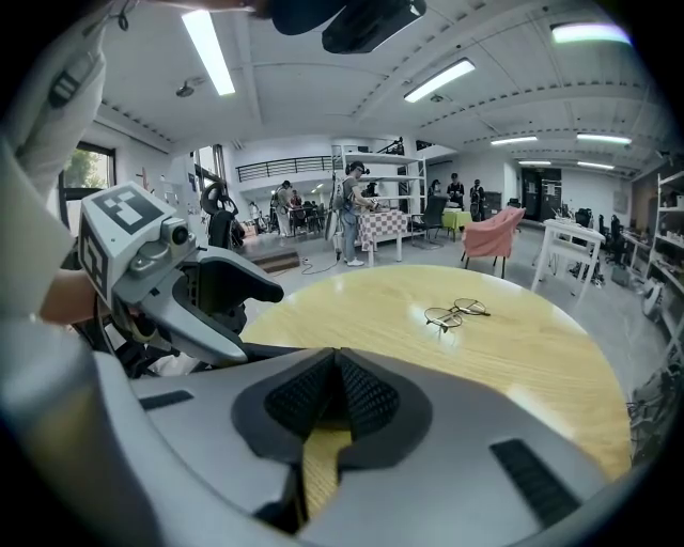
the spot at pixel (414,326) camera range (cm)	22.4
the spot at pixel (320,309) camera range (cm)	28.7
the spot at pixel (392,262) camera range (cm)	231.2
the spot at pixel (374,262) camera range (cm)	236.8
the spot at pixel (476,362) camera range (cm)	14.6
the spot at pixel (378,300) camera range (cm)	29.4
